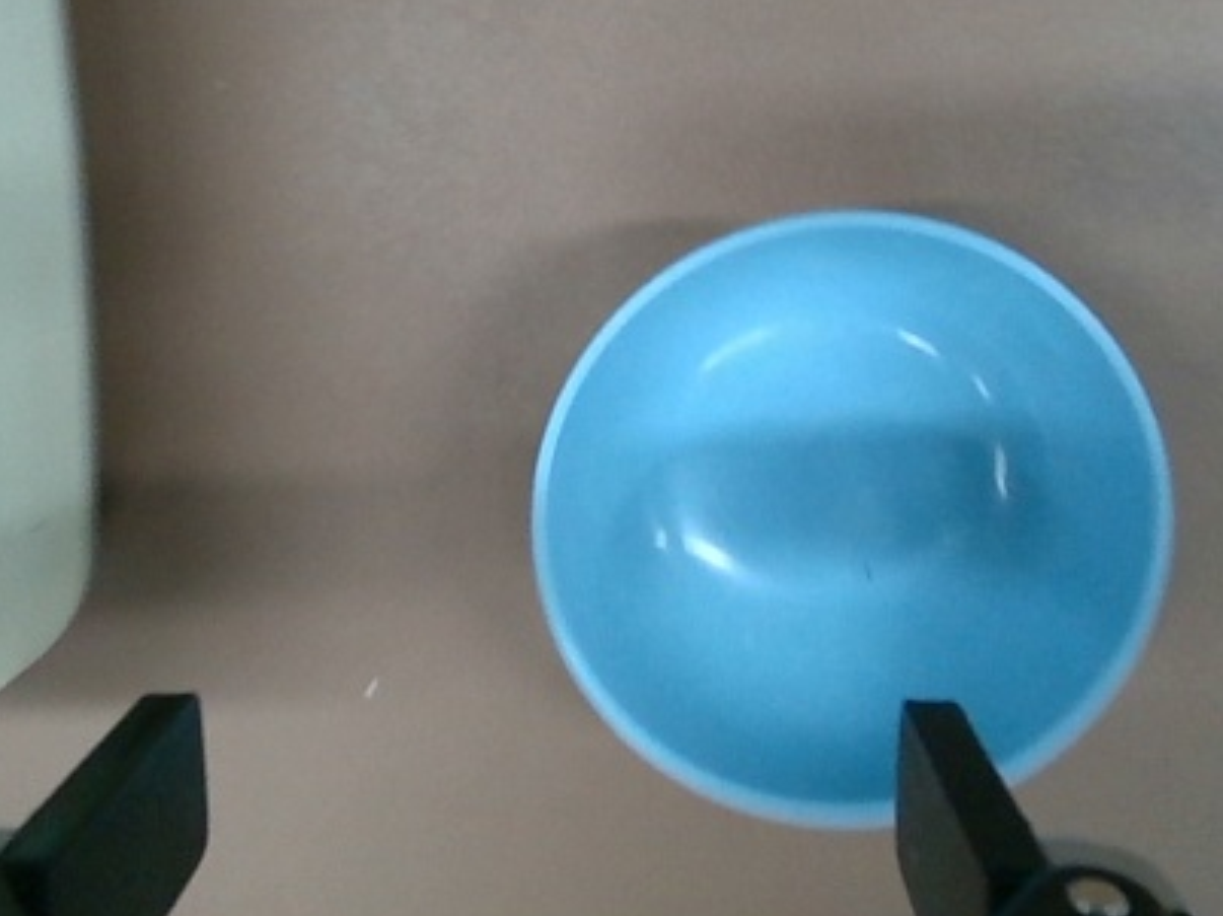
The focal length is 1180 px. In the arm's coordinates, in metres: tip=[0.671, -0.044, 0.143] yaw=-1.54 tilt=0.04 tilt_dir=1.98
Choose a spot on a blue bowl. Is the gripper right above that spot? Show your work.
Blue bowl: at (853, 476)
Going straight down, the gripper lands at: (599, 545)
Error right in the picture ≈ 0.061 m
Error up in the picture ≈ 0.010 m
Picture right, in the arm's axes = (cos(yaw), sin(yaw)) = (cos(-1.54), sin(-1.54)) = (0.031, -1.000)
Picture up, in the arm's axes = (-sin(yaw), cos(yaw)) = (1.000, 0.031)
Move = error right · picture right + error up · picture up = 0.061 · (0.031, -1.000) + 0.010 · (1.000, 0.031) = (0.012, -0.061) m
Target = tip + move = (0.671, -0.044) + (0.012, -0.061) = (0.683, -0.105) m
Length of the move = √(0.012² + (-0.061)²) = 0.062 m
Lined up (within 0.02 m)? 0.062 ≥ 0.02, so no
